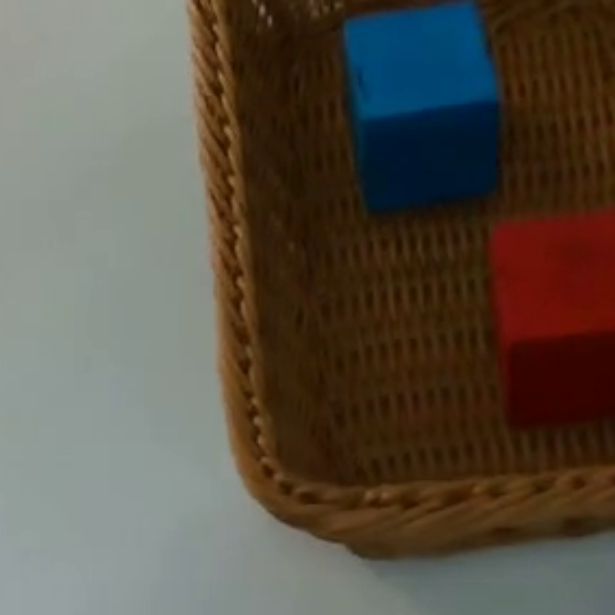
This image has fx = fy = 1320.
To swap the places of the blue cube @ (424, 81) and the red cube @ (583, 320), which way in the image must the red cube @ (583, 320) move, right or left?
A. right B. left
B
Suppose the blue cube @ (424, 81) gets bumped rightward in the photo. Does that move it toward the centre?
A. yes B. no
B
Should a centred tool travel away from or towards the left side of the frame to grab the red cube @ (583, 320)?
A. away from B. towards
A
